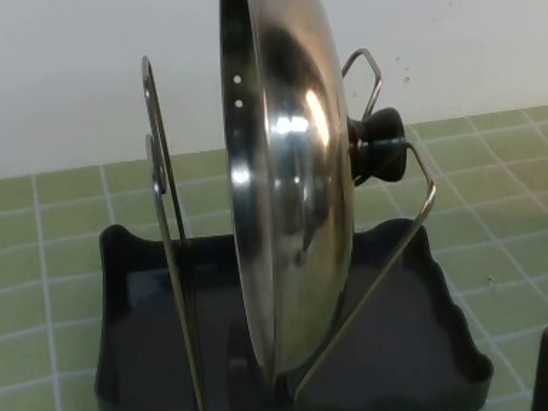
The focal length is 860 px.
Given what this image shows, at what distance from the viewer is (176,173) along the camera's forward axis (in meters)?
0.662

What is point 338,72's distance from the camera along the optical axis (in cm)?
36.1

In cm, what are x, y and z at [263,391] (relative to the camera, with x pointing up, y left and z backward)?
(-10.3, 0.6, -48.0)

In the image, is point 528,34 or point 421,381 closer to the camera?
point 421,381

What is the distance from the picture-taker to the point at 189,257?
1.861 ft

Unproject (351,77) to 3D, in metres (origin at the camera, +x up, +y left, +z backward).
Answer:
(0.101, -0.061, -0.674)

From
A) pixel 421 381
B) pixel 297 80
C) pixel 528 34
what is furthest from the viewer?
pixel 528 34

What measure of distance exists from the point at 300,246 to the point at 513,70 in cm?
41.9

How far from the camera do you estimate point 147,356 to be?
19.92 inches

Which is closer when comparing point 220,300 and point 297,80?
point 297,80

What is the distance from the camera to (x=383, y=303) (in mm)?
540

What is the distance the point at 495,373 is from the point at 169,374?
18.4cm

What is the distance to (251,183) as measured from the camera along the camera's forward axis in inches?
19.46

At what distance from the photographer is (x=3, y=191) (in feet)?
2.107

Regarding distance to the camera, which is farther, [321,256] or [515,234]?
[515,234]

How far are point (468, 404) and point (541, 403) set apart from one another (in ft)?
1.204

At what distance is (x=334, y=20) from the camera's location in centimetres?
63.4

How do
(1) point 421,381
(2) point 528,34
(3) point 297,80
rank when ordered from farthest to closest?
1. (2) point 528,34
2. (1) point 421,381
3. (3) point 297,80

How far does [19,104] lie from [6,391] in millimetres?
223

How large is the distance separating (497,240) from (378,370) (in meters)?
0.150

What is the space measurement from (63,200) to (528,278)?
13.01 inches

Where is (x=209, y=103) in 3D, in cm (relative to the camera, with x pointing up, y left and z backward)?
(7.8, 5.0, -65.6)

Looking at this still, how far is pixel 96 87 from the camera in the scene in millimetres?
624
